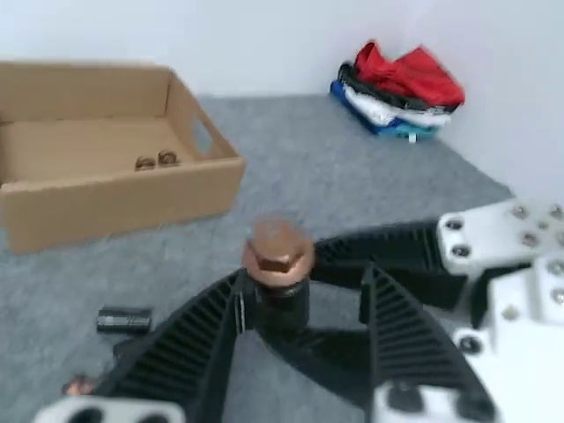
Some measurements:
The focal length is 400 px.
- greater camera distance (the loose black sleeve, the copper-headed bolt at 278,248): the loose black sleeve
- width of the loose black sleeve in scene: 1.8 cm
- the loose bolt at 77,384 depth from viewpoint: 23.6 cm
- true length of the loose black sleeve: 3.6 cm
